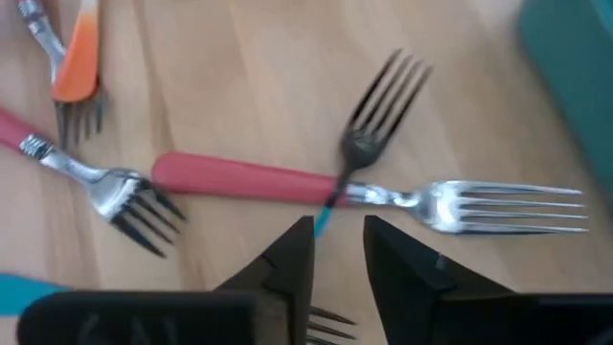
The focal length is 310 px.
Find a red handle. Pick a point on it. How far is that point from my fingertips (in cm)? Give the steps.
Where the fingertips would meet: pixel (339, 225), depth ~ 10.9 cm
Red handle: pixel (186, 172), depth ~ 14.9 cm
Forward = object depth - fingertip depth = 14.9 - 10.9 = 4.0 cm
Right of the fingertips ~ -7.0 cm
Down from the fingertips ~ -1.8 cm
Total distance = sqrt(forward**2 + right**2 + down**2) = sqrt(4.0**2 + (-7.0)**2 + (-1.8)**2) = 8.3 cm
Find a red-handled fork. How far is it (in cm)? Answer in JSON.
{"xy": [456, 207], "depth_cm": 14.8}
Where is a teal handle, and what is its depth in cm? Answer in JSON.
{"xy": [22, 290], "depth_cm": 13.9}
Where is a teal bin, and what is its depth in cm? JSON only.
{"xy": [565, 25], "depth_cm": 13.7}
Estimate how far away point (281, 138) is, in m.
0.158
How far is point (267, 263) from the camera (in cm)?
7.0
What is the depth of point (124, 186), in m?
0.150
